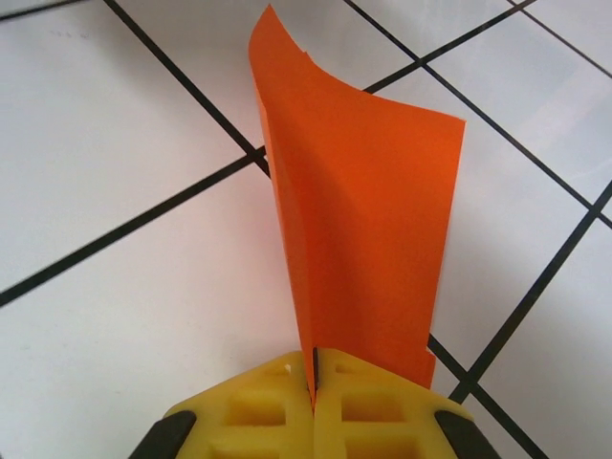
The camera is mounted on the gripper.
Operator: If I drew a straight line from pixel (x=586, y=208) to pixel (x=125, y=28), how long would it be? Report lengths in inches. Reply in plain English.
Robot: ~8in
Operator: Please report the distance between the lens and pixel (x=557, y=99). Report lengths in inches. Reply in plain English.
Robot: That's 7in.
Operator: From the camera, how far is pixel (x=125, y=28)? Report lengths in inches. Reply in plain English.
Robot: Looks like 6in.
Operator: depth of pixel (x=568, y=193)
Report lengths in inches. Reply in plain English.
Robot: 6in from the camera.
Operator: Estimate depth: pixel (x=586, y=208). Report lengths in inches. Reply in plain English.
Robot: About 6in.
